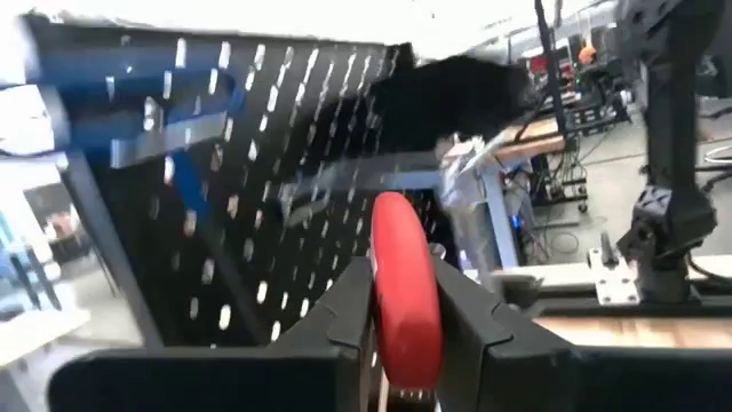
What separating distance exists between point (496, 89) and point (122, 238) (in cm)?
22.4

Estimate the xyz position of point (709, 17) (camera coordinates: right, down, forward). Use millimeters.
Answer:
(354, -198, 382)

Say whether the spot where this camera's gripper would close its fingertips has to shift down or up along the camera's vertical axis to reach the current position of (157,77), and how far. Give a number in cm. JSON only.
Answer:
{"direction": "up", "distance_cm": 7.6}

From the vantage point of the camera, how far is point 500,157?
1967 millimetres

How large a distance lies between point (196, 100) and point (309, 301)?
13.4 centimetres

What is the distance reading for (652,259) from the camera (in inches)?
19.22

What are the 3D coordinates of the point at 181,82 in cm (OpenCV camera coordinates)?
(-8.7, -5.8, 17.0)

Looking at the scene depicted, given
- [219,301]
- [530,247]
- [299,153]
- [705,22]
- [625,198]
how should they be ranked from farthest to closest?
1. [625,198]
2. [530,247]
3. [705,22]
4. [299,153]
5. [219,301]

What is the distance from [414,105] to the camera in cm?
27.7

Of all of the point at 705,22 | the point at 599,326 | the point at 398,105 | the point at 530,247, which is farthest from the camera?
the point at 530,247

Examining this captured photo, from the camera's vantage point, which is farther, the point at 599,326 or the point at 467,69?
the point at 599,326

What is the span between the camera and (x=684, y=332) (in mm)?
470

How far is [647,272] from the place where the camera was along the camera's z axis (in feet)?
1.66

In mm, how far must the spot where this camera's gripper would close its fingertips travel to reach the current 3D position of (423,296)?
32

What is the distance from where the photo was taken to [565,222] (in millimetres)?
2870

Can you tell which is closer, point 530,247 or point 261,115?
point 261,115

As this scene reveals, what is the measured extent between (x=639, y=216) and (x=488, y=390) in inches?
21.48

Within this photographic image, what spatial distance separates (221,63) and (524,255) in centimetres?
258.4

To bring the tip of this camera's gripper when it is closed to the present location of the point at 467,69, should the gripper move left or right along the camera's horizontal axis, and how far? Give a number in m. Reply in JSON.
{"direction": "right", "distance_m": 0.055}

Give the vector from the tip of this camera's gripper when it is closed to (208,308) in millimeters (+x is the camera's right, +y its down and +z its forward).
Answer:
(-86, 28, 65)

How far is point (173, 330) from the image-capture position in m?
0.16

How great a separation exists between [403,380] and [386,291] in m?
0.02

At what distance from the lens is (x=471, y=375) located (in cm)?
6.4

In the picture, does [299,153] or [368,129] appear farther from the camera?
[368,129]

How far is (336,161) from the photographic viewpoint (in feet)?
0.89

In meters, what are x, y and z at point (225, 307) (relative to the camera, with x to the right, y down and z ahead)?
(-0.071, 0.049, 0.183)

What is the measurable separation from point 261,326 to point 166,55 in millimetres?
142
